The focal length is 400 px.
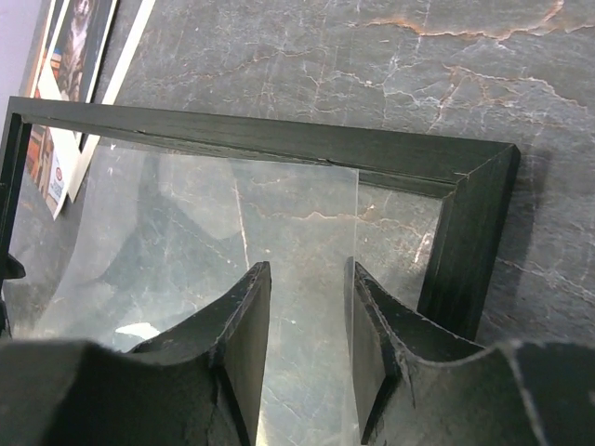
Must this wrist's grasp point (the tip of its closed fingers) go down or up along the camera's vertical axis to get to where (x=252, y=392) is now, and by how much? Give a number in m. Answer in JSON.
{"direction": "down", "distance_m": 0.026}

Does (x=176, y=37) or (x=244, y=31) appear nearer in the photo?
(x=244, y=31)

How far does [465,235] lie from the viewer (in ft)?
0.450

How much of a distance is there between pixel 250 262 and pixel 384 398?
0.167m

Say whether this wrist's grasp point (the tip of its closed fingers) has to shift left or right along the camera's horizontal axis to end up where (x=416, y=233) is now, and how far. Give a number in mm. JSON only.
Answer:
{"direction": "right", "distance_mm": 45}

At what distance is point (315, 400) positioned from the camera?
18.7 centimetres

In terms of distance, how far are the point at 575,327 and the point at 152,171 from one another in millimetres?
300

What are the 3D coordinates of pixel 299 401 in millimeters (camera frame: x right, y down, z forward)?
(1, 87, 194)

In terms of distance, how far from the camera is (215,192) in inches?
10.36

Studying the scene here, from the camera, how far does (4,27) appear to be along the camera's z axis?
748 mm

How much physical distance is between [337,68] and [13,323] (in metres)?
0.614

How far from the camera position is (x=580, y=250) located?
0.121 m

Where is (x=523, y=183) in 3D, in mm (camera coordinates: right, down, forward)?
(78, -14, 135)

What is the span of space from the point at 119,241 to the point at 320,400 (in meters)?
0.252

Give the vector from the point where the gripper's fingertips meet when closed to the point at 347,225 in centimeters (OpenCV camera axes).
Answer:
(1.9, -1.6, 3.6)

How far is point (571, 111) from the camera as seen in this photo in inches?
5.02

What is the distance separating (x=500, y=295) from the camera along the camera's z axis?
0.446 feet

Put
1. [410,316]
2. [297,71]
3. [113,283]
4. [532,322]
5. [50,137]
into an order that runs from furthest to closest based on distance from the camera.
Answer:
1. [50,137]
2. [113,283]
3. [297,71]
4. [532,322]
5. [410,316]

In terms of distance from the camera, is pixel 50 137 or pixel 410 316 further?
pixel 50 137

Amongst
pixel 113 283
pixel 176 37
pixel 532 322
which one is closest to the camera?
pixel 532 322

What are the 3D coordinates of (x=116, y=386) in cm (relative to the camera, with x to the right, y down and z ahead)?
(-1.8, 1.6, 4.0)

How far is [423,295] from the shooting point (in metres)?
0.147

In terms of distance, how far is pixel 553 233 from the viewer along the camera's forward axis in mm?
127

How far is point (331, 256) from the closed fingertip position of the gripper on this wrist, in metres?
0.043

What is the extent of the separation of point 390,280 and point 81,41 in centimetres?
51.6

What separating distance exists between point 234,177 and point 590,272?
188mm

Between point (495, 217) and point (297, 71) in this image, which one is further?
point (297, 71)
